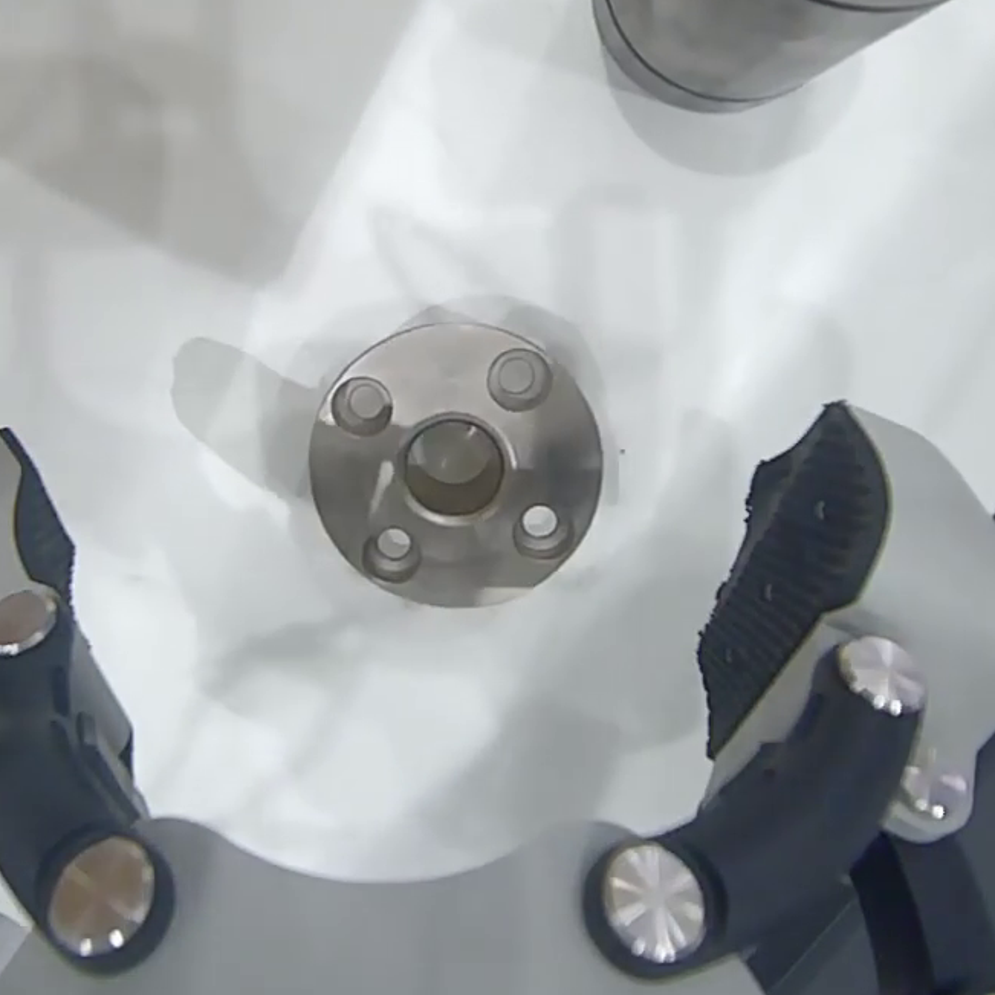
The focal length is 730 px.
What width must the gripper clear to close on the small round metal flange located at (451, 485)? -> My estimate is 5.7 cm.
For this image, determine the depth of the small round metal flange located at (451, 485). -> About 14.3 cm from the camera.
